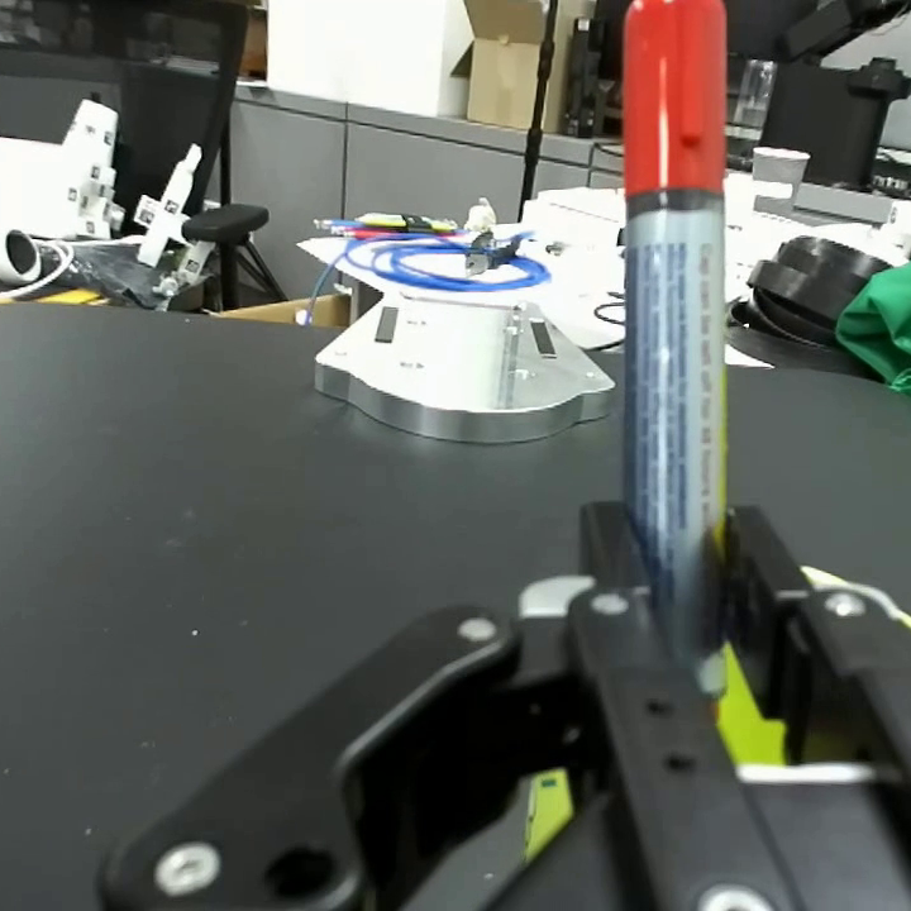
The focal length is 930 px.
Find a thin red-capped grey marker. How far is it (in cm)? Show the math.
Position in the image: (675, 329)
Edges: (626, 331), (725, 331)
Apparent size = 725 - 626 = 99 px
Actual size ≈ 1.7 cm
Depth = focal length × actual size / apparent size = 930 × 1.7 / 99 = 16.0 cm
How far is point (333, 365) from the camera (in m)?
0.57
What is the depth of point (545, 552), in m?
0.42
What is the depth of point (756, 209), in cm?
127.7
